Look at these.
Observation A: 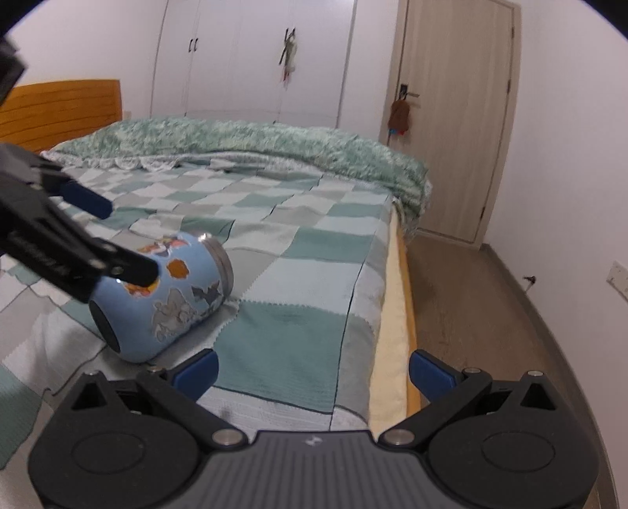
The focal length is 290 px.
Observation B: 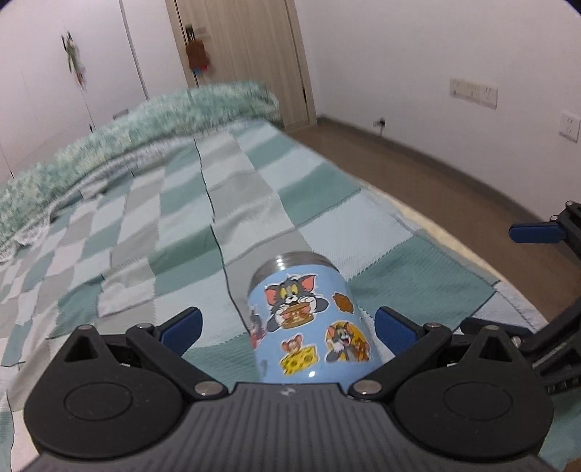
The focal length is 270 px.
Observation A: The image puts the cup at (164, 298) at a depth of 0.181m.
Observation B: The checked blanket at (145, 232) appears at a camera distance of 0.402m.
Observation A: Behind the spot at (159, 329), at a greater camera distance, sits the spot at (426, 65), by 1.259m.
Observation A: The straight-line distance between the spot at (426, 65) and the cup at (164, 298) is 2.099m.
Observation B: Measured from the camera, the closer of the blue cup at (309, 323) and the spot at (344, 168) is the blue cup at (309, 323).
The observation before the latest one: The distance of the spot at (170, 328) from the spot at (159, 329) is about 0.010m.
